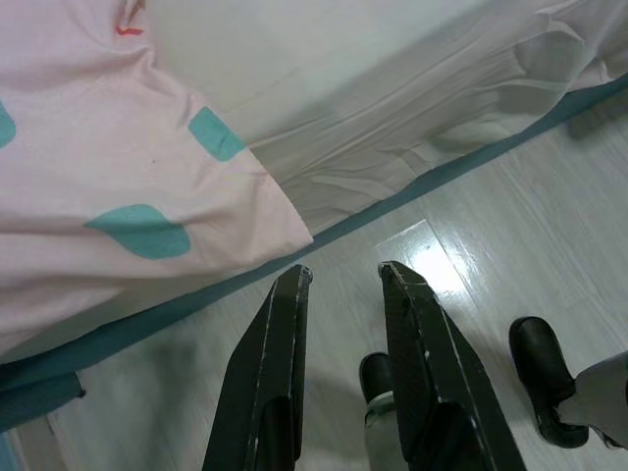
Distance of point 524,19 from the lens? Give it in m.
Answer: 0.279 m
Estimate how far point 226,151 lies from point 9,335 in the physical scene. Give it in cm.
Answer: 16.5 cm
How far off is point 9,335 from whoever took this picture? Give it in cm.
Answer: 22.2 cm
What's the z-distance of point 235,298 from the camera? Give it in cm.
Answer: 67.4 cm
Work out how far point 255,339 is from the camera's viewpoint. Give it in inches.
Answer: 3.1 in
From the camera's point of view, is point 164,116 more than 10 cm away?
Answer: yes
